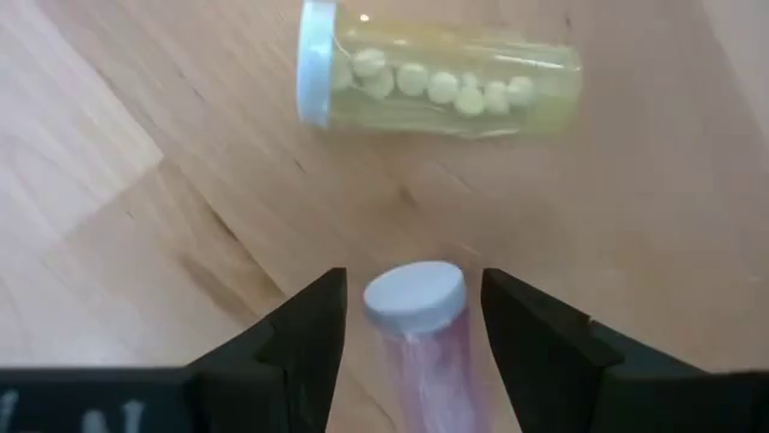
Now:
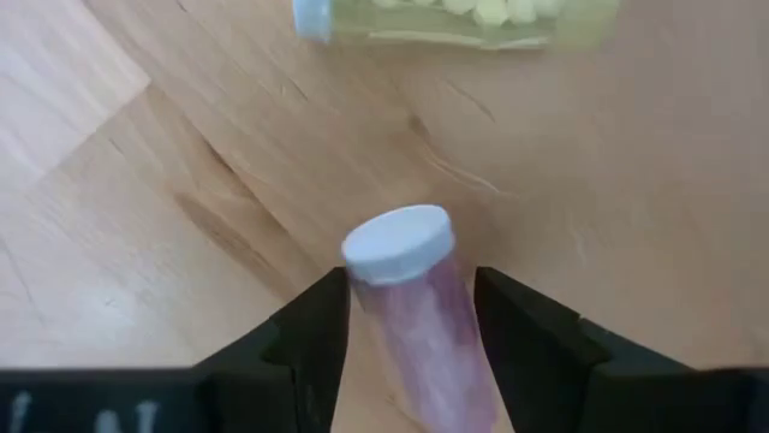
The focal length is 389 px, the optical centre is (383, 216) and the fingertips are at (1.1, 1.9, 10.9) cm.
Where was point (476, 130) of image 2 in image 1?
[460, 203]
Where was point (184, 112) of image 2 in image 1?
[193, 184]
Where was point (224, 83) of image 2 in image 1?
[231, 159]
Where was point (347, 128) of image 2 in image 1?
[342, 199]
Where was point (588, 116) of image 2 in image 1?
[560, 192]
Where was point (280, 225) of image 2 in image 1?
[277, 287]
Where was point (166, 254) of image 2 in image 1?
[163, 310]
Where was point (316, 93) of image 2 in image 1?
[315, 169]
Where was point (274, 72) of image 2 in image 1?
[278, 152]
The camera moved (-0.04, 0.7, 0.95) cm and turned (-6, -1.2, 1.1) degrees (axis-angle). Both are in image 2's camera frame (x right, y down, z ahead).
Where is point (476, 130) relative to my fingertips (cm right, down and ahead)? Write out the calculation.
In image 1: (460, 203)
Lens distortion: small
Corrected for the turn = (460, 203) rotated by (6, 1.2, -1.1) degrees = (469, 160)
Parallax in y = 160 − 130 = 30 px
Pixels from centre = 160 − 216 = -56 px
Depth = (focal length × move down − pixels from centre × move ahead) ÷ parallax = (389 × 0.7 − (-56) × 0.95) ÷ 30 = (272.3 − (-53.2)) ÷ 30 = 325.5 ÷ 30 = 10.8 cm
Right of the camera = (x − centre x) × depth ÷ focal length = (476 − 383) × 10.8 ÷ 389 = 2.6 cm
Down from the camera = (y − centre y) × depth ÷ focal length = (130 − 216) × 10.8 ÷ 389 = -2.4 cm
Offset = (right, down, depth) − fingertips = (2.6, -2.4, 10.8) − (1.1, 1.9, 10.9) = (1.5, -4.3, -0.1) cm
Would closing now pinch that exact spot? no
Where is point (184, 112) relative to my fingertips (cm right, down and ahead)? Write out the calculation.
In image 1: (193, 184)
Lens distortion: small
Corrected for the turn = (193, 184) rotated by (6, 1.2, -1.1) degrees = (200, 147)
Parallax in y = 147 − 112 = 35 px
Pixels from centre = 147 − 216 = -69 px
Depth = (focal length × move down − pixels from centre × move ahead) ÷ parallax = (389 × 0.7 − (-69) × 0.95) ÷ 35 = (272.3 − (-65.55)) ÷ 35 = 337.85 ÷ 35 = 9.7 cm
Right of the camera = (x − centre x) × depth ÷ focal length = (184 − 383) × 9.7 ÷ 389 = -5.0 cm
Down from the camera = (y − centre y) × depth ÷ focal length = (112 − 216) × 9.7 ÷ 389 = -2.6 cm
Offset = (right, down, depth) − fingertips = (-5.0, -2.6, 9.7) − (1.1, 1.9, 10.9) = (-6.1, -4.5, -1.2) cm
Would closing now pinch that exact spot? no
